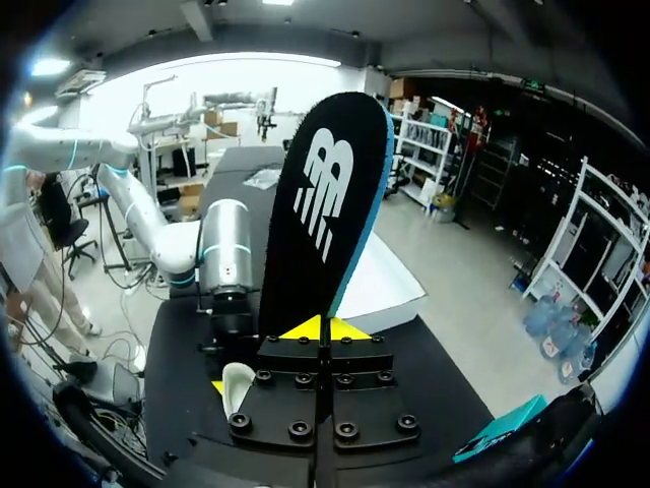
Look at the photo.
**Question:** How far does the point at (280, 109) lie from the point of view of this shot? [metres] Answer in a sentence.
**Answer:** The camera is separated from the point at (280, 109) by 3.65 metres.

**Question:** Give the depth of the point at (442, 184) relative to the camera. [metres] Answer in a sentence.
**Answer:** The distance from the camera to the point at (442, 184) comes out to 3.02 metres.

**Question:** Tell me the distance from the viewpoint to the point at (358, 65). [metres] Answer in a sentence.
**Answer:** Looking through the camera, the point at (358, 65) is about 3.61 metres away.

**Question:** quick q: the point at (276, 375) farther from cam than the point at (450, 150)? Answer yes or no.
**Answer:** No.

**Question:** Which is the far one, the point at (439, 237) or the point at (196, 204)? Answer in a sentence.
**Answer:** Ranking the point at (439, 237) and the point at (196, 204) by depth, the farther comes out as the point at (439, 237).

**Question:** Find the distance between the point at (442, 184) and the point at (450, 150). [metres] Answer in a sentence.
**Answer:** The 3D distance between the point at (442, 184) and the point at (450, 150) comes to 0.57 metres.

